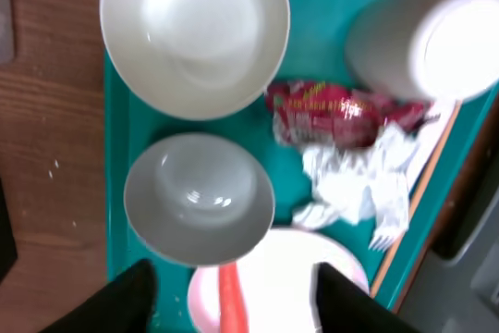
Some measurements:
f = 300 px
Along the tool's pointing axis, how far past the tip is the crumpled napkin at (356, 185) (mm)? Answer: approximately 136 mm
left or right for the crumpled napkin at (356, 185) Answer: right
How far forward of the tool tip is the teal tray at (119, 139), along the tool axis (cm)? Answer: approximately 17.4 cm
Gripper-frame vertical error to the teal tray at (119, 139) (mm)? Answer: down: 21 mm
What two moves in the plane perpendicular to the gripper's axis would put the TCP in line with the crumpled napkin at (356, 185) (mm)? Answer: right: 96 mm; down: 45 mm
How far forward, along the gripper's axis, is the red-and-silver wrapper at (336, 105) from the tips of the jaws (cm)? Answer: approximately 13.4 cm
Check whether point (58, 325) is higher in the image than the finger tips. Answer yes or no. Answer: no
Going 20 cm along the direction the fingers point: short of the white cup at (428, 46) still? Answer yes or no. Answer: no
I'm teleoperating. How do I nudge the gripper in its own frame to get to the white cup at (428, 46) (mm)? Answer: right: 101 mm; up: 60 mm; forward: 97 mm
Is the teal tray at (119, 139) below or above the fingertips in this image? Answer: above
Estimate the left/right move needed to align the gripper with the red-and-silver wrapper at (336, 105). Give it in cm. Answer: right: 7.1 cm
